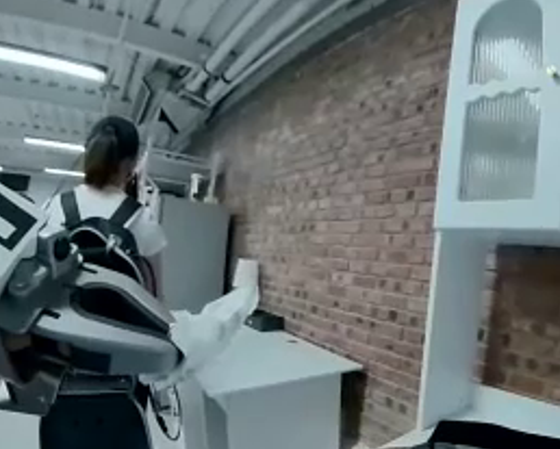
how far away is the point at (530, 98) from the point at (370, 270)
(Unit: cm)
The distance is about 93.1 cm.
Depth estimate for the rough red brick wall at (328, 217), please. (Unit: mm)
1638 mm.
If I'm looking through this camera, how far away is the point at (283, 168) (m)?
The camera is 2.154 m from the point at (283, 168).
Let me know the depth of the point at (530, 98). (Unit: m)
The camera is 0.533 m from the point at (530, 98).
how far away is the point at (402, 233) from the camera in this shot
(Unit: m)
I'd estimate 1.196 m.
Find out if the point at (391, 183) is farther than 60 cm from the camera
yes
